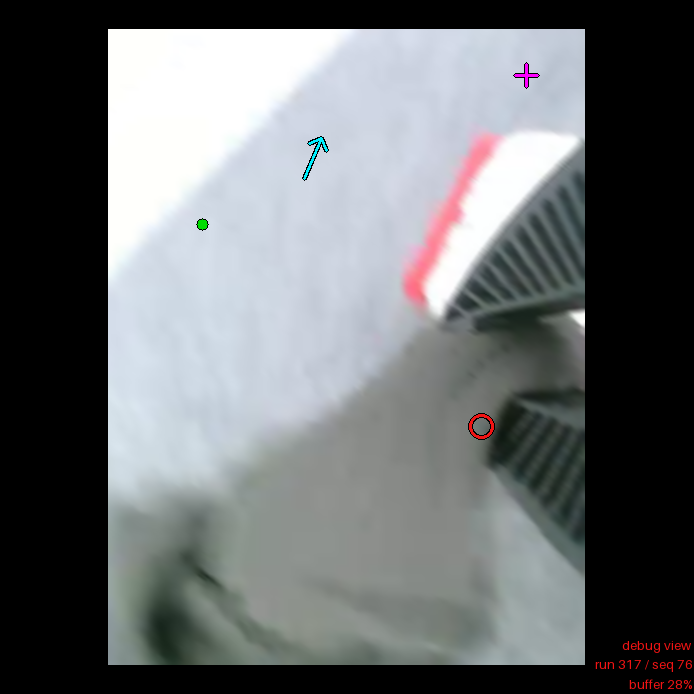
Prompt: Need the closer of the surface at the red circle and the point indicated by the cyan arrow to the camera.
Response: The surface at the red circle

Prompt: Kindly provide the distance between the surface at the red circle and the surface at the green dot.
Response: About 17.4 inches

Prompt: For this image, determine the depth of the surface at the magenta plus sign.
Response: About 19.5 inches

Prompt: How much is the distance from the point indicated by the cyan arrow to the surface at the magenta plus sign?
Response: About 7.0 inches

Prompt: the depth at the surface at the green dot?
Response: About 20.5 inches

